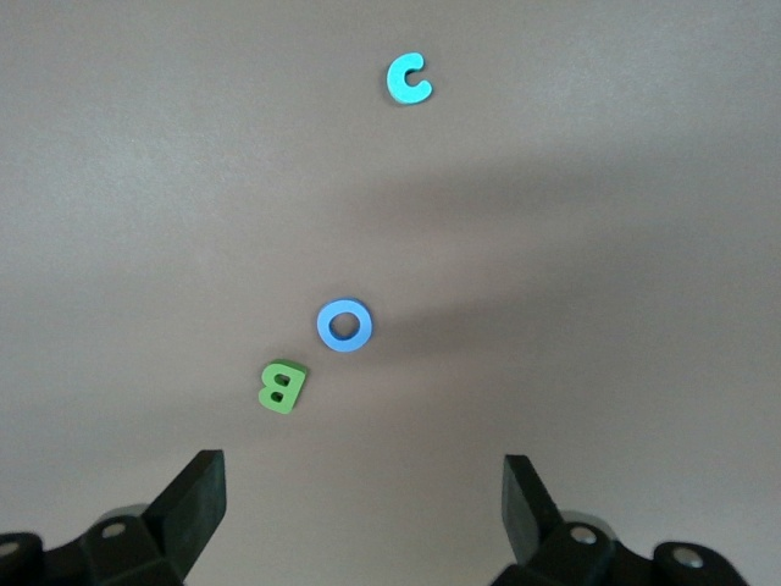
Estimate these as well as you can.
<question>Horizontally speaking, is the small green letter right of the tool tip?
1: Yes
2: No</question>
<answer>2</answer>
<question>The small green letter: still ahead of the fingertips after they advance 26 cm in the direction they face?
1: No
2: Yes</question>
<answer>1</answer>
